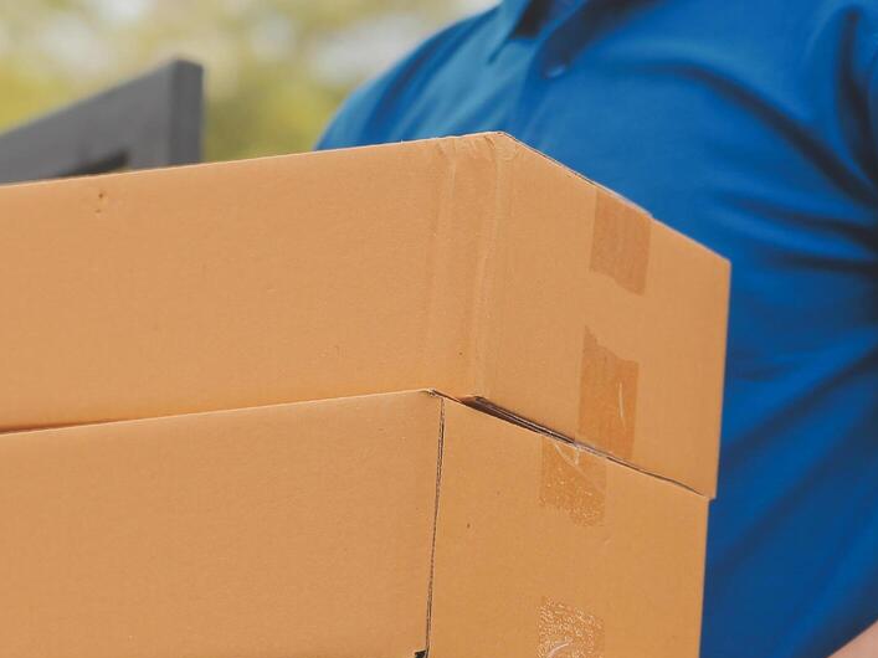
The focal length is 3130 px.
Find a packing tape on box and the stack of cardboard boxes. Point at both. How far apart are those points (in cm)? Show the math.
Packing tape on box: at (607, 399), depth ~ 123.9 cm
Stack of cardboard boxes: at (282, 566), depth ~ 117.8 cm
Difference across the image ~ 14.3 cm
Depth difference = 123.9 - 117.8 = 6.1 cm
Straight-line distance = sqrt(difference across the image**2 + depth difference**2) = sqrt(14.3**2 + 6.1**2) = 15.5 cm
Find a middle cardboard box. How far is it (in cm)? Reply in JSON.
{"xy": [293, 559], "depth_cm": 117.6}
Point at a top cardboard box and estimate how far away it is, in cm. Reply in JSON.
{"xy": [325, 299], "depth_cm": 121.0}
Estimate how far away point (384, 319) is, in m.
1.19
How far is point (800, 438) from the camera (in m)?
1.32
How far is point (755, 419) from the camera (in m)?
1.32
